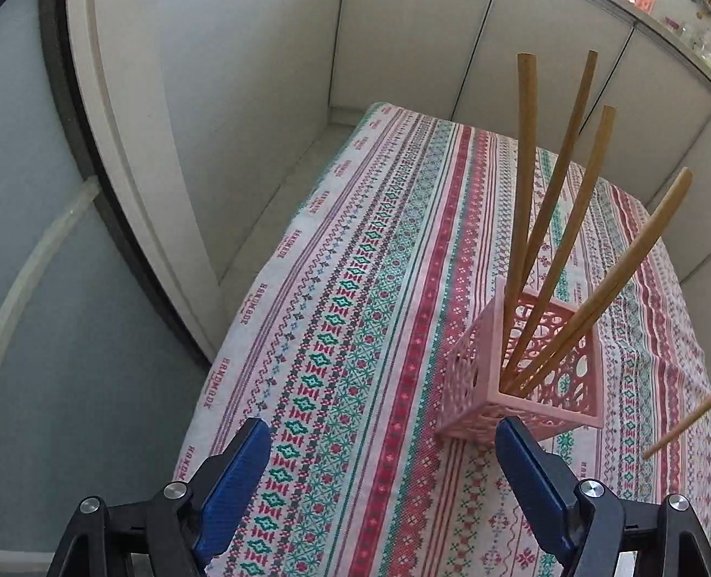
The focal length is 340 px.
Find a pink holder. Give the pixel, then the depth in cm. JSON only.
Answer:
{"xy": [524, 371], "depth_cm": 19.6}

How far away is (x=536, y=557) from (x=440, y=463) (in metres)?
0.118

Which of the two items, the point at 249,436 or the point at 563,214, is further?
the point at 563,214

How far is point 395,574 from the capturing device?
0.532 feet

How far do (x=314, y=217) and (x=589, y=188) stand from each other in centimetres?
25.9

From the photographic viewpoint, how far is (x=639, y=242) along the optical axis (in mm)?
142

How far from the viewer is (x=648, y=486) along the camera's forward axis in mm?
194

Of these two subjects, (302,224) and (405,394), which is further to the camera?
(302,224)

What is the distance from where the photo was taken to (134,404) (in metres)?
0.290

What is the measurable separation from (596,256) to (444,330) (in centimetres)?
28.6

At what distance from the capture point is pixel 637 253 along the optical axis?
0.469 feet

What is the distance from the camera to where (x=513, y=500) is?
7.71 inches

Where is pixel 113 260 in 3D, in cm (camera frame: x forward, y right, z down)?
(23.0, -20.5, -3.0)

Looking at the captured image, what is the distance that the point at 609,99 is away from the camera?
685 millimetres

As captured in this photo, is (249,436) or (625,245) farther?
(625,245)

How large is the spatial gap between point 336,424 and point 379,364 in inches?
2.29

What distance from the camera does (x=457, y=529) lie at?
18.3 centimetres

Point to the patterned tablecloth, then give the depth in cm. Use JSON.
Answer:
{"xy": [361, 297], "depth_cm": 28.5}

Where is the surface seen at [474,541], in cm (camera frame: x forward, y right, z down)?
(17.7, 8.2, 17.8)
